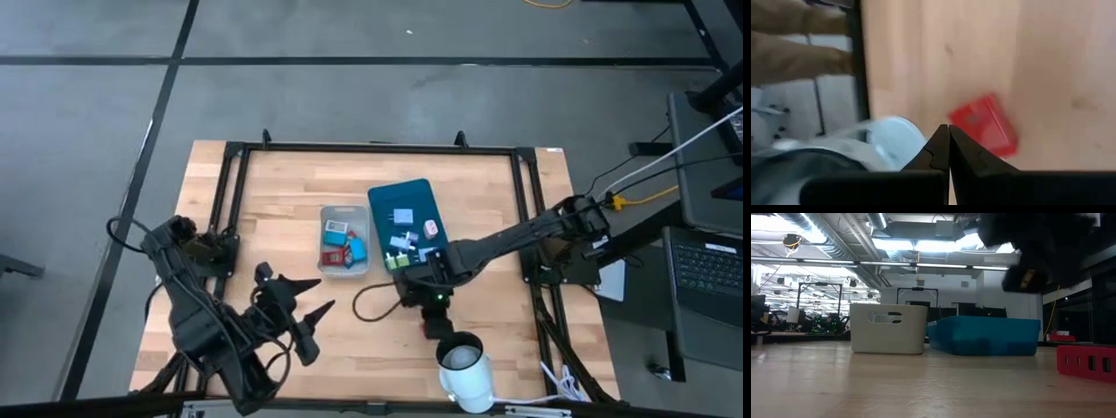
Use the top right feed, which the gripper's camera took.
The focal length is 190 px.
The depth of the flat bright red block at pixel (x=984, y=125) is 18.4 centimeters.
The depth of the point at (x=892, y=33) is 21.8 centimeters.
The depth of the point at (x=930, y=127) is 21.9 centimeters.
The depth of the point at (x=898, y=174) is 3.5 centimeters.
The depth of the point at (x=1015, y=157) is 17.4 centimeters.
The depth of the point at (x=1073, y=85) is 14.1 centimeters.
